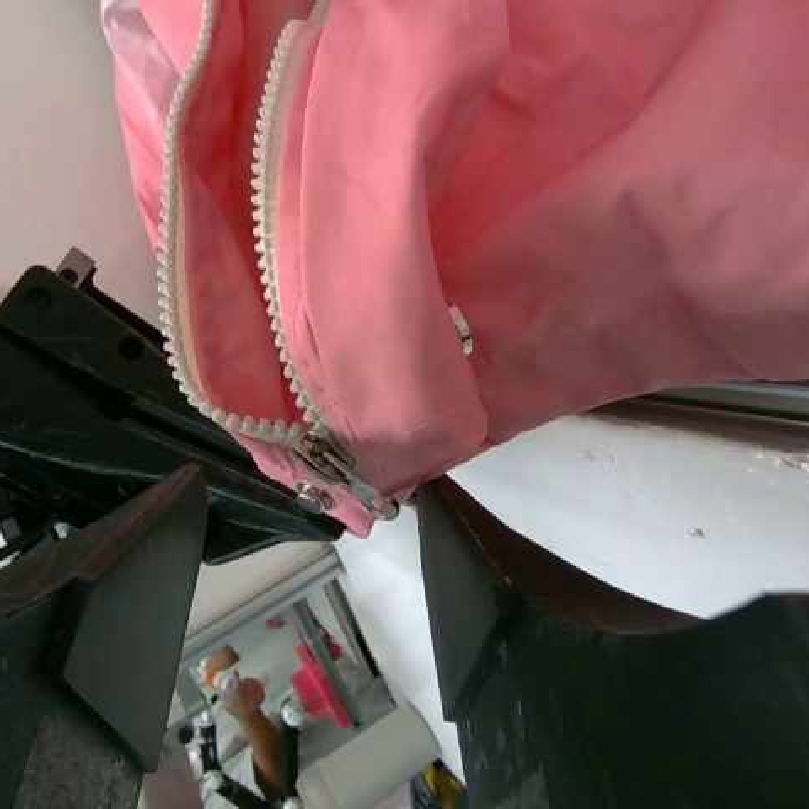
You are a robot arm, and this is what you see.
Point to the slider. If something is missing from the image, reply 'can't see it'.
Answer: x=326, y=454
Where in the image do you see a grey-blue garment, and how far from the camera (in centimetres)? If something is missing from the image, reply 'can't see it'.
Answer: can't see it
